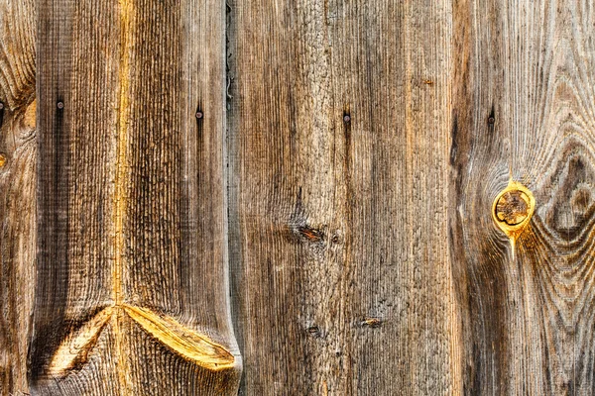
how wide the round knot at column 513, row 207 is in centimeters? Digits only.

2.6

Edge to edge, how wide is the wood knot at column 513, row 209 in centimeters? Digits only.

2.8

